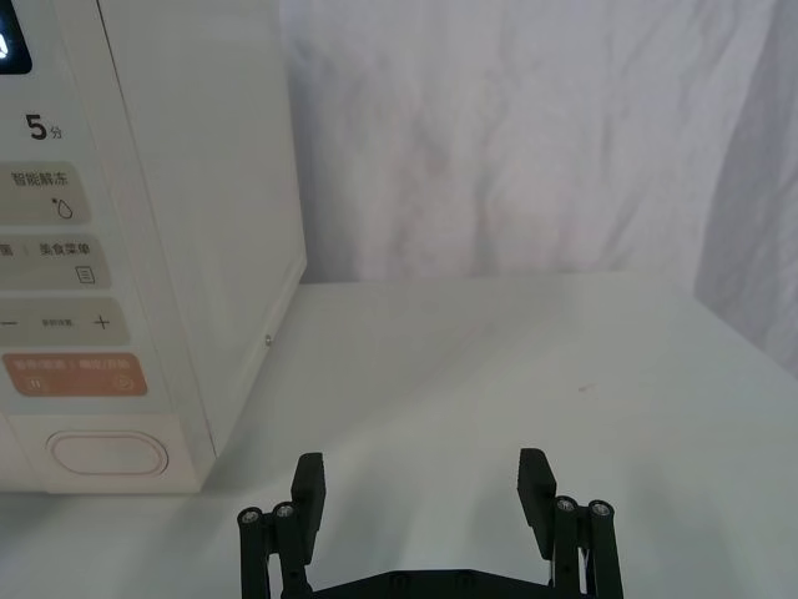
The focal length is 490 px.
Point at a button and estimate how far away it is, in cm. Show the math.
Position in the image: (109, 453)
Edge pixels: (51, 453), (165, 453)
Apparent size = 165 - 51 = 114 px
True size ≈ 5.5 cm
Depth = focal length × true size / apparent size = 490 × 5.5 / 114 = 23.6 cm
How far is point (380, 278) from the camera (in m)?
0.566
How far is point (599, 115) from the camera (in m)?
0.493
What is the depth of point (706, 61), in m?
0.476
